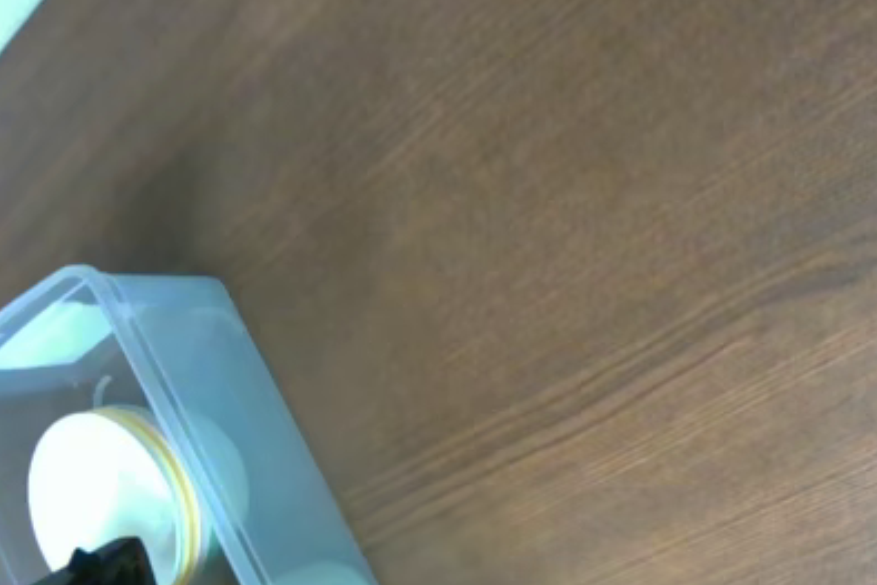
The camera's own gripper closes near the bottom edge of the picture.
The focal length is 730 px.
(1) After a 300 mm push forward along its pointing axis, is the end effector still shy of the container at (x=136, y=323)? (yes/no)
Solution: no
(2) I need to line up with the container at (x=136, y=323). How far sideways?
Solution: 7.3 in to the left or so.
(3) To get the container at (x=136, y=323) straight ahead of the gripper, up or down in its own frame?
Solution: It's down.
